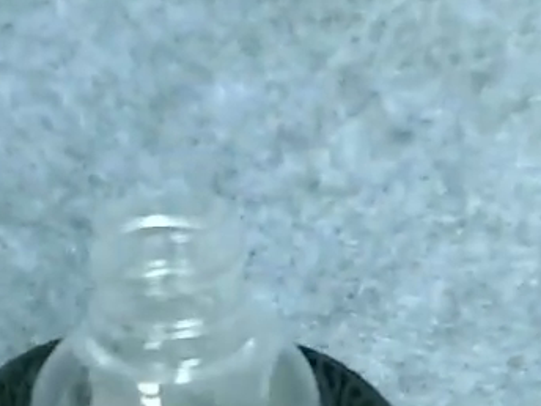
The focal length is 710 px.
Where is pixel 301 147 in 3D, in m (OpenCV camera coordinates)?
(0.005, -0.009, 0.118)

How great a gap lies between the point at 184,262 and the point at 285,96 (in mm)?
32

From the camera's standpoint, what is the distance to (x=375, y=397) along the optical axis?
10.8 centimetres

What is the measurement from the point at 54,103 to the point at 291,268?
5.0 centimetres

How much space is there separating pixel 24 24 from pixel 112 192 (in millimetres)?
31

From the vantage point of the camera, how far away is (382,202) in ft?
0.401

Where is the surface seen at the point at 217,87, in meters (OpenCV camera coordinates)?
(-0.008, -0.019, 0.114)

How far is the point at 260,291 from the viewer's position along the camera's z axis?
4.90 inches

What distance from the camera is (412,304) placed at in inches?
5.11

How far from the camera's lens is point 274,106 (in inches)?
4.55

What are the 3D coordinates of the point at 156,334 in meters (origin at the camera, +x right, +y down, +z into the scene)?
(-0.019, 0.022, 0.119)

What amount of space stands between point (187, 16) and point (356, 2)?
26 mm

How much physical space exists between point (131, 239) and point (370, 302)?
4.5 cm

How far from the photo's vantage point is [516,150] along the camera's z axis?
12.0cm

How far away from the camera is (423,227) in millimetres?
124

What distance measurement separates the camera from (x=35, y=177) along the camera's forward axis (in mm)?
119

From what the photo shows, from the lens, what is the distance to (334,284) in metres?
0.128

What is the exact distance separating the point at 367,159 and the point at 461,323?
36 millimetres
